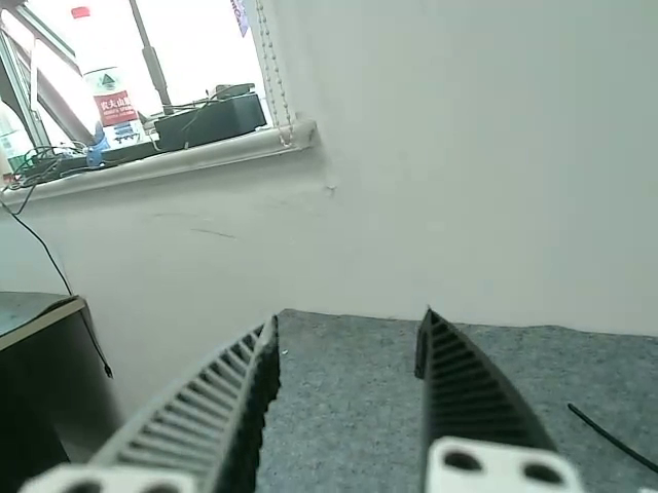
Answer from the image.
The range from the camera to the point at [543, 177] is 47.1 cm.
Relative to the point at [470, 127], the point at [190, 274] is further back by 32.1 cm.
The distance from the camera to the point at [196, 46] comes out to 79.5 cm.
